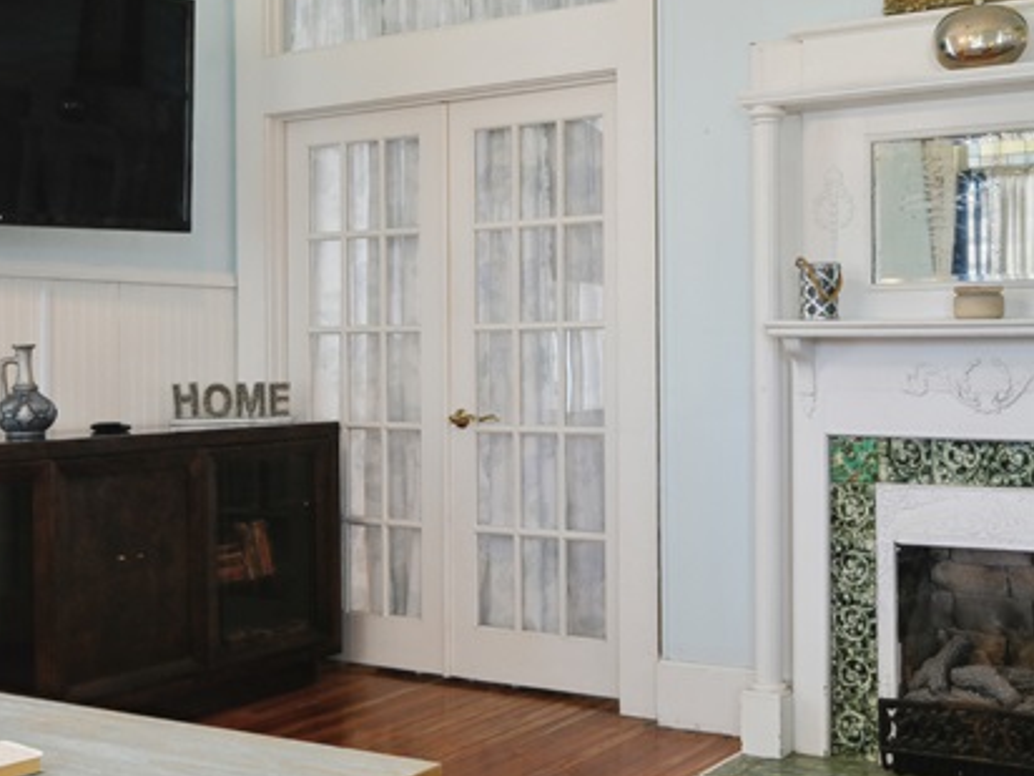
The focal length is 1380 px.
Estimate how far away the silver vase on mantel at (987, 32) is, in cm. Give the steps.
Opposite edges: (933, 39), (1029, 31)
True size ≈ 25.7 cm
Size in the image = √((1029 - 933)² + (39 - 31)²) = 96 px
Distance = focal length · true size / size in the image = 1380 · 25.7 / 96 = 369.4 cm
